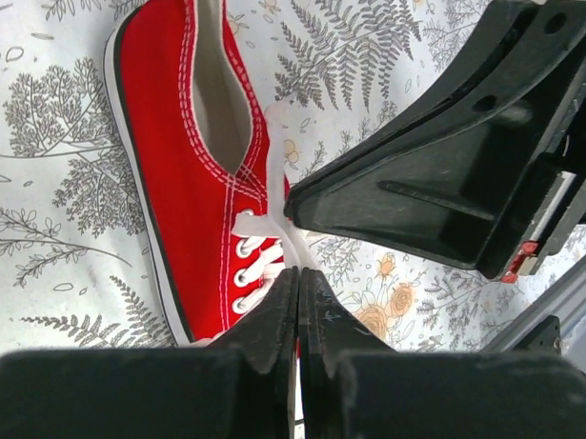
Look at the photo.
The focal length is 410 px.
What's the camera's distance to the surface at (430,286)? 37.4 centimetres.
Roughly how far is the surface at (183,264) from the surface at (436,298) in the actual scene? 26.5 centimetres.
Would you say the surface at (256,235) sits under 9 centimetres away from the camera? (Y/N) N.
